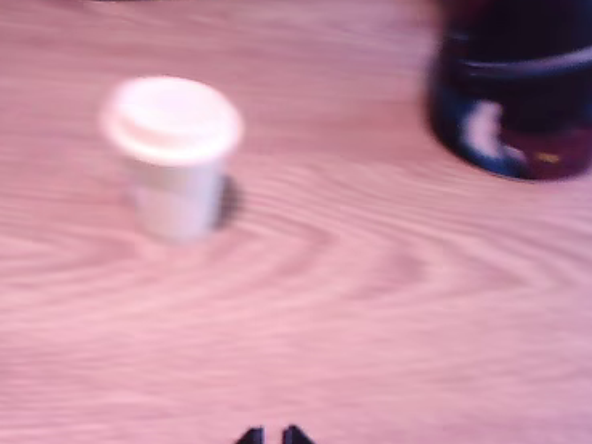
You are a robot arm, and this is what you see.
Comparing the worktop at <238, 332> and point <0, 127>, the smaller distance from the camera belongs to the worktop at <238, 332>.
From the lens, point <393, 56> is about 34 centimetres away.
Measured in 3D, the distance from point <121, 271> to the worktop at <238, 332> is 4 centimetres.
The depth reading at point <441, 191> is 26 centimetres.
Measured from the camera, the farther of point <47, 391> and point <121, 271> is point <121, 271>.
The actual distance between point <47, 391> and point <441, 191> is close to 15 centimetres.
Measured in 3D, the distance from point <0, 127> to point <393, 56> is 17 centimetres.
